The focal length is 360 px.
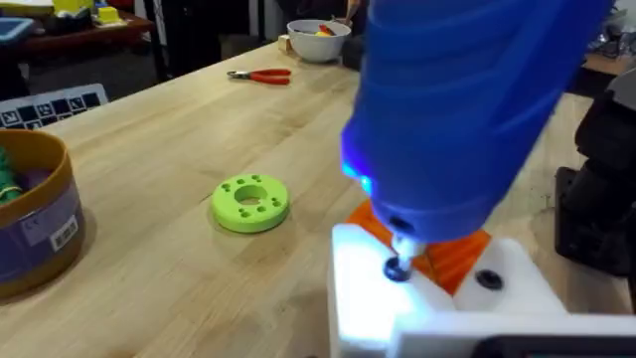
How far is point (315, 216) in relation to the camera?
16.84 inches

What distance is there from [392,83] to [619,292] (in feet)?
1.37

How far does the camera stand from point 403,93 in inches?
3.65

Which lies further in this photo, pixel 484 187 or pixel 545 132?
pixel 545 132

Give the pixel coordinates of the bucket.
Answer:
(29, 215)

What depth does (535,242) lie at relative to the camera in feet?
1.37

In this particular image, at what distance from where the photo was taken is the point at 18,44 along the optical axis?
1147mm

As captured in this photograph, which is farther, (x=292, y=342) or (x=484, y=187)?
(x=292, y=342)

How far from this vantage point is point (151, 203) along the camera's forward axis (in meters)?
0.43

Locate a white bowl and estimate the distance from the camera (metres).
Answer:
(318, 40), 0.812 metres

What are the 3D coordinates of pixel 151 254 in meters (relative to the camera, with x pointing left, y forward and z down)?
(0.165, 0.365, 0.072)

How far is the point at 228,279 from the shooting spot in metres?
0.35

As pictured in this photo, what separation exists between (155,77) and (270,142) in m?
2.97

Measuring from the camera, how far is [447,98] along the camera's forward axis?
8.8 centimetres

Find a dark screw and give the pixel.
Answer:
(397,268)

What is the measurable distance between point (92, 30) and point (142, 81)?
1.80m

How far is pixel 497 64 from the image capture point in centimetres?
8.1

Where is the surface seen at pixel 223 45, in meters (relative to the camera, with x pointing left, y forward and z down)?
(0.623, 2.450, -0.930)

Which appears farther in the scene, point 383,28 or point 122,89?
point 122,89
